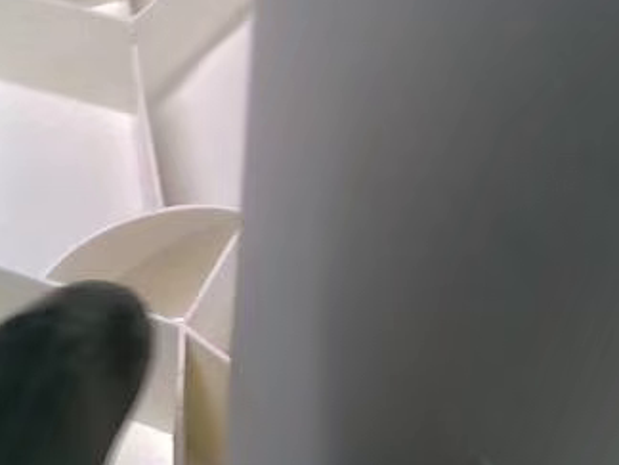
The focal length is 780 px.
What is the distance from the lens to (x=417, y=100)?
2.00 inches

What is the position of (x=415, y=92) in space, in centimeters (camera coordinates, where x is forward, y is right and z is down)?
(5.1, 0.7, -0.9)

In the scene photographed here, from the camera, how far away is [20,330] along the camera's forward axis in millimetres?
74

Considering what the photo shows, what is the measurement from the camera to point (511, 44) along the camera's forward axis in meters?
0.050

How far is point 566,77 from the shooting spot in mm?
51

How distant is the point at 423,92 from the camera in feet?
0.166

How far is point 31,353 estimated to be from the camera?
70mm

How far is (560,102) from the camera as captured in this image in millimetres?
52

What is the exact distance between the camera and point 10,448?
61 mm

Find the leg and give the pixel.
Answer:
(528, 238)
